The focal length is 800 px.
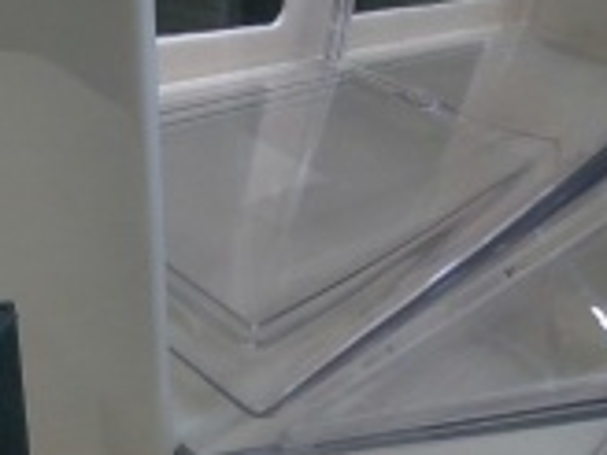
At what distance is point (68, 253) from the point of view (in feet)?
0.305

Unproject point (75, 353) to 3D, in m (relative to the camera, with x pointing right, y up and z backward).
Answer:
(-0.028, -0.016, -0.097)

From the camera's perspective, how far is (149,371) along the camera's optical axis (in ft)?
0.287

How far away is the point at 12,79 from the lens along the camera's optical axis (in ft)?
0.299

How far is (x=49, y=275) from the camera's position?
3.80 inches

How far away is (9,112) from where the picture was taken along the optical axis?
0.094 metres

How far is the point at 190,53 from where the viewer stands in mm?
206

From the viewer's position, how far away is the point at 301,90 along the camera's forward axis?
0.781 feet

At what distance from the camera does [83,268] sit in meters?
0.091

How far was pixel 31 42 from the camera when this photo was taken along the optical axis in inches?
3.45
